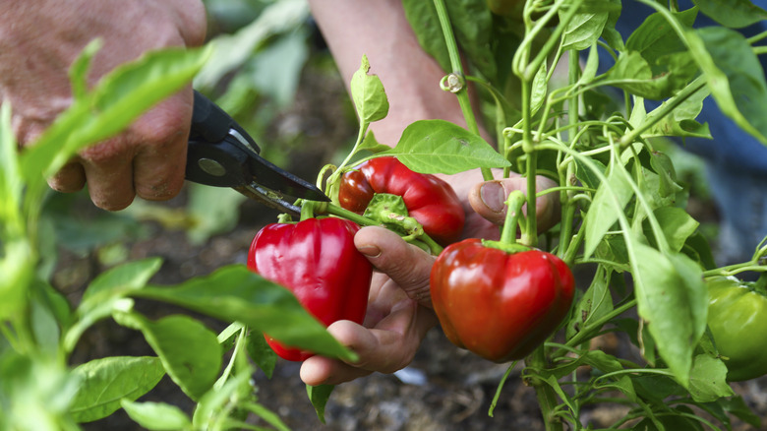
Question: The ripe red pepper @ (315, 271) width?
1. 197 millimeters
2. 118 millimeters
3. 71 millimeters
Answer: 3

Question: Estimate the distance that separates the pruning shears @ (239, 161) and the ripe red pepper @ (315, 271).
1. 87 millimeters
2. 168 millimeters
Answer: 1

